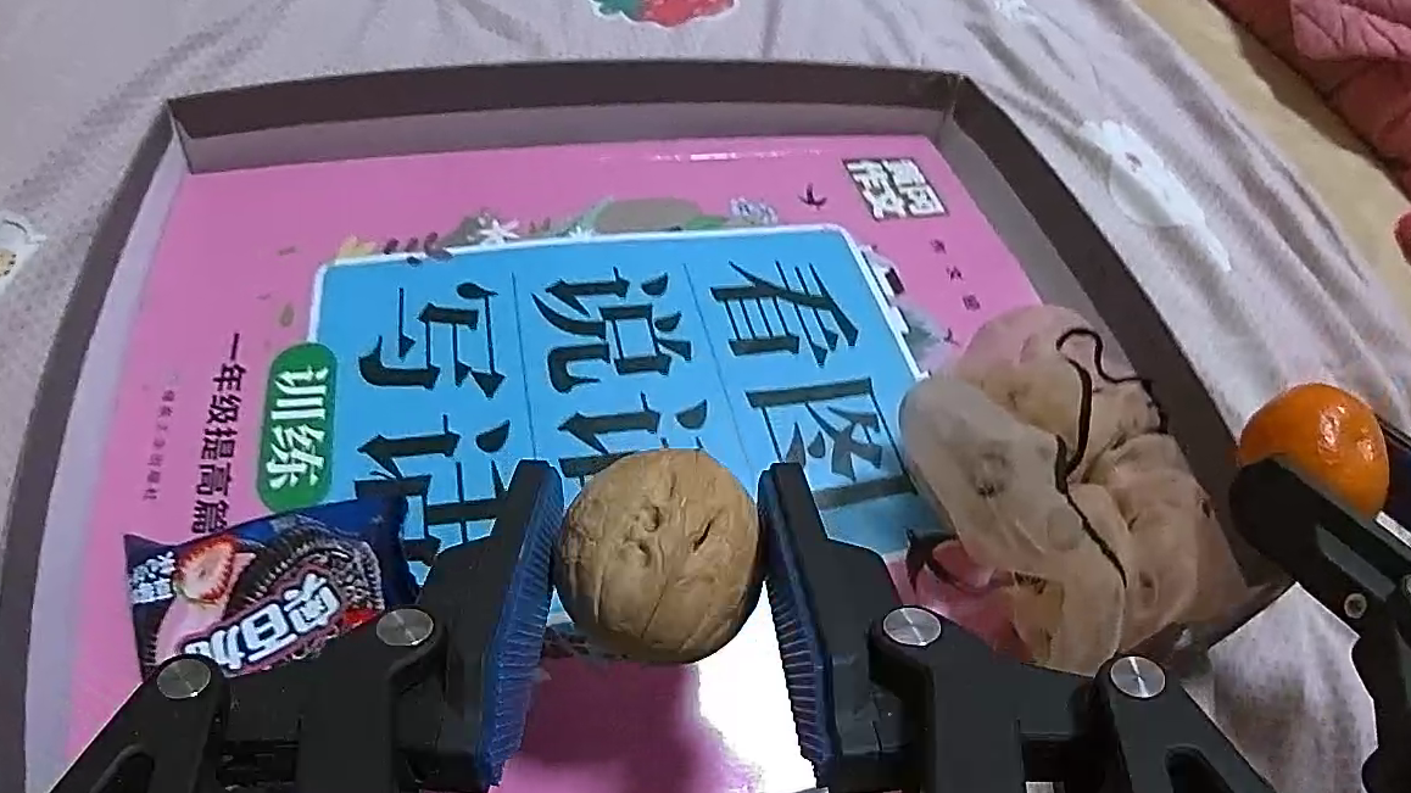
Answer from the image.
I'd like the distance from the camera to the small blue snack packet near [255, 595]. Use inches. Roughly 4.7 inches.
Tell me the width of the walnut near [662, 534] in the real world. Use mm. Roughly 29 millimeters.
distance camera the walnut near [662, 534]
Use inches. Roughly 4.0 inches.
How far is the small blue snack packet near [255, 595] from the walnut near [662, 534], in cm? Roughly 8.3 centimeters.
